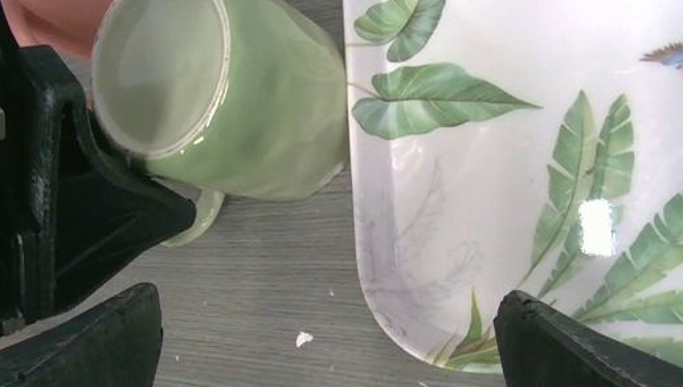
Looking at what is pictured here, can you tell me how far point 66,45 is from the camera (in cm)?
29.0

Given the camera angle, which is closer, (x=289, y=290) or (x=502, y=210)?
(x=502, y=210)

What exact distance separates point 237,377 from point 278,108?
0.147 meters

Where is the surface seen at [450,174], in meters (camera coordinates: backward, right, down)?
(-0.241, 0.046, -0.008)

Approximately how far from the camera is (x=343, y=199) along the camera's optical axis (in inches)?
10.61

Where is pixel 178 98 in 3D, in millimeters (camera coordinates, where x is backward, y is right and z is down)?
(-207, -59, -34)

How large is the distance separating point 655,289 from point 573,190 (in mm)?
46

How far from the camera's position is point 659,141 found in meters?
0.205

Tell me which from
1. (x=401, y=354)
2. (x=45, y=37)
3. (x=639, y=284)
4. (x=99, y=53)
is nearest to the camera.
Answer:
(x=639, y=284)

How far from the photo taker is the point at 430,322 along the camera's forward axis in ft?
0.787

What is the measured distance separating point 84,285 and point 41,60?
9.5 centimetres

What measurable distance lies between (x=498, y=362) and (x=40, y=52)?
0.183 metres

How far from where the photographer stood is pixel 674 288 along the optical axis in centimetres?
19.9

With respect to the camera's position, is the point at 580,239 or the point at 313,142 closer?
the point at 580,239

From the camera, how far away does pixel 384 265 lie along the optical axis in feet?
0.812

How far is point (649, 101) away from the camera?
208mm

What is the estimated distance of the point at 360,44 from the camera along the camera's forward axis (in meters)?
0.256

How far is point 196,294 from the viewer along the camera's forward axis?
306 millimetres

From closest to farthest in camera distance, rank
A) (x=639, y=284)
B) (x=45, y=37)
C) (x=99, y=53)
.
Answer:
(x=639, y=284)
(x=99, y=53)
(x=45, y=37)

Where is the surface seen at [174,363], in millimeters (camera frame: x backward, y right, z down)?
(-310, -93, 94)

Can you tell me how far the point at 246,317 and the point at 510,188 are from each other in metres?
0.146

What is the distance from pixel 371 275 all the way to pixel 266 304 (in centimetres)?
6.9

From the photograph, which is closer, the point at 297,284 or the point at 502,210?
the point at 502,210
